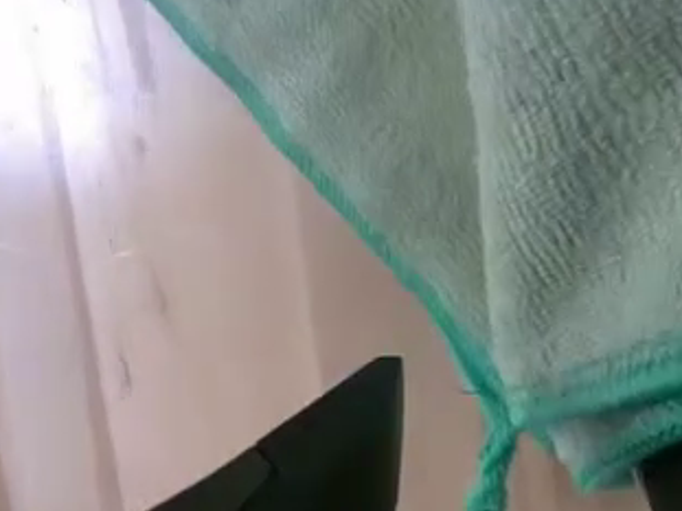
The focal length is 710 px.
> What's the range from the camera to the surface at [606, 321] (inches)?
It's about 3.5 inches away.
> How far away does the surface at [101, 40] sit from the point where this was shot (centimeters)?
The camera is 21.8 centimeters from the surface at [101, 40].
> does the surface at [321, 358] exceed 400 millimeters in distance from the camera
Nope
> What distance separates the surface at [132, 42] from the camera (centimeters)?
The depth is 21.2 centimeters.
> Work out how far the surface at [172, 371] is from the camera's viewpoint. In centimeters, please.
22.4 centimeters or so.
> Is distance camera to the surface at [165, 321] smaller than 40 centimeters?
Yep
